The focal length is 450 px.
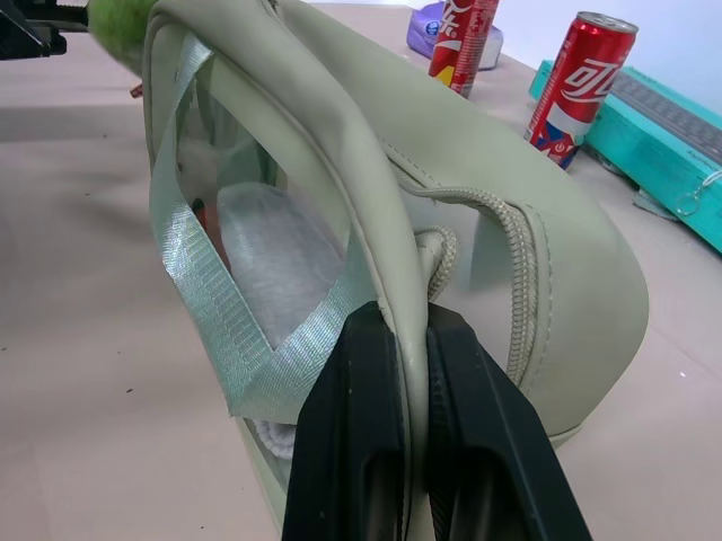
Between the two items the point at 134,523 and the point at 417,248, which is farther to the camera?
the point at 134,523

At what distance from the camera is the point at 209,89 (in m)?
0.145

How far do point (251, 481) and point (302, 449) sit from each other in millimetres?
154

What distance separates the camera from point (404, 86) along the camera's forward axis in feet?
0.454

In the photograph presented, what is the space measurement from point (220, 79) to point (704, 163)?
436 millimetres

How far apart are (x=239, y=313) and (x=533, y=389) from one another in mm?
99

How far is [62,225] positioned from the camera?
0.959 ft

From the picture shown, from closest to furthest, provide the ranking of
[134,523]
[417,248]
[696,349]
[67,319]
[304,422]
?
[304,422], [417,248], [134,523], [67,319], [696,349]

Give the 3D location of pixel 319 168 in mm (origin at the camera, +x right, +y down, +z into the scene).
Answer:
(-8, -24, 105)

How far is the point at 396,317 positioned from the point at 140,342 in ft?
0.660

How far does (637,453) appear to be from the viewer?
0.234 m

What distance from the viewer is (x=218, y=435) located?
205 millimetres

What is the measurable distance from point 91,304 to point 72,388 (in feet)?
0.178

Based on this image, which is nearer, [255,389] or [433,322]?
[433,322]

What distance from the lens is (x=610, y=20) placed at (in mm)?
378

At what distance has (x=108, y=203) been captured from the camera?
1.034 ft

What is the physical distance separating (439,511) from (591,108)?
427 mm

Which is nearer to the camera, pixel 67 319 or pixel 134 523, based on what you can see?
pixel 134 523

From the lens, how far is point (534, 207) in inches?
3.46

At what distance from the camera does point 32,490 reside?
179 millimetres

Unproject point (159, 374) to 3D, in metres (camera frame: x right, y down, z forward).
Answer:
(-0.099, 0.053, 0.222)

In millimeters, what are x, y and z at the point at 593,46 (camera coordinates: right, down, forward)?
(198, -186, 366)

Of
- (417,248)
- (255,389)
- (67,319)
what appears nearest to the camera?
(417,248)
